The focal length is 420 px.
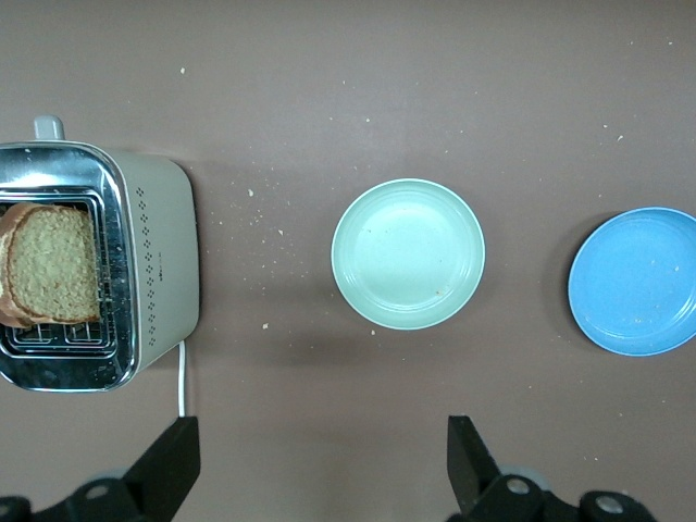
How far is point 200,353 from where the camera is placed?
601mm

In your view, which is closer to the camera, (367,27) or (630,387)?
(367,27)

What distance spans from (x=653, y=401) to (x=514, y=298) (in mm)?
252

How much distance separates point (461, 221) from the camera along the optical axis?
1.780 ft

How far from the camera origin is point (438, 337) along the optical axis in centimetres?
58.6

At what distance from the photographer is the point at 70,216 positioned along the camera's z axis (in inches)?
15.13

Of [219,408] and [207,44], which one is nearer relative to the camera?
[207,44]

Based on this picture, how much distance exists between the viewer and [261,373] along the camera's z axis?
603 millimetres

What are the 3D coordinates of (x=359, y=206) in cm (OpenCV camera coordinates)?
(1.0, -7.7, 54.5)

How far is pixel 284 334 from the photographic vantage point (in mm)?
592

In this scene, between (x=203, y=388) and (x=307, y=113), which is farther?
(x=203, y=388)

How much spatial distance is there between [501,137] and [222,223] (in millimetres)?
386

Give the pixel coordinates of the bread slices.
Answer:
[53, 277]

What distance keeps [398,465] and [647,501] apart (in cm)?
37.0

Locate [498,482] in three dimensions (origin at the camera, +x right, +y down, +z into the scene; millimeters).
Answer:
(38, 56, 108)

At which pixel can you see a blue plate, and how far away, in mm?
(642,281), 558 mm

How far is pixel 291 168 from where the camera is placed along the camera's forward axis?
55.6cm

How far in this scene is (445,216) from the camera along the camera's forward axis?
1.799 ft

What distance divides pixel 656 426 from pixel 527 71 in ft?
1.724
